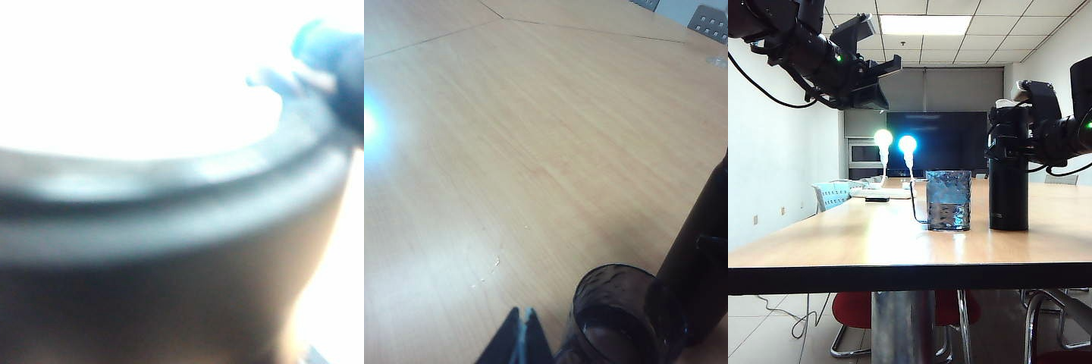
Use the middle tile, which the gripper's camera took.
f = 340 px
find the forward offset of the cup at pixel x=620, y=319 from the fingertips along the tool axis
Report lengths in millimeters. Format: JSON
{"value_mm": 134}

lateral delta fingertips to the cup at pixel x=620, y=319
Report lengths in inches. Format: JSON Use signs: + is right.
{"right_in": 2.5}

